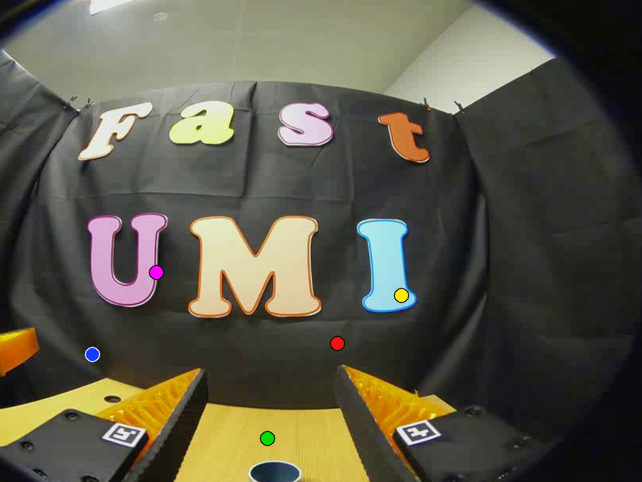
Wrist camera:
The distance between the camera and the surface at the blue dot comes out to 42.5 cm.
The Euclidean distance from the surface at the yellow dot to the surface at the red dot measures 23.5 cm.
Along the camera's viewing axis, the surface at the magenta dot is 56.7 cm out.
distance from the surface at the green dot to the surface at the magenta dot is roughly 56.9 cm
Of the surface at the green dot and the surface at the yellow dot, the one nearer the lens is the surface at the green dot.
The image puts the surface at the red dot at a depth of 63.0 cm.
